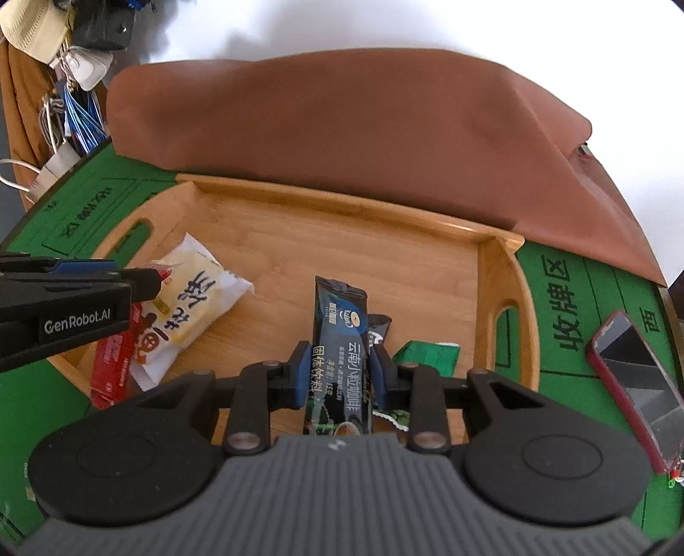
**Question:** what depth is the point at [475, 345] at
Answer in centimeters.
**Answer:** 21.4 centimeters

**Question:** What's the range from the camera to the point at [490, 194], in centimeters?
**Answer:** 29.7 centimeters

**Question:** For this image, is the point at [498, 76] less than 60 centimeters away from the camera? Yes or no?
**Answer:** yes

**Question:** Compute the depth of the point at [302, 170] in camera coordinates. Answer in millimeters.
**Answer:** 338 millimeters

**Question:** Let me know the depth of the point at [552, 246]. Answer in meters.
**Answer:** 0.286 meters

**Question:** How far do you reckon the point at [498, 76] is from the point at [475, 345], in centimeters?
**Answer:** 34.5 centimeters

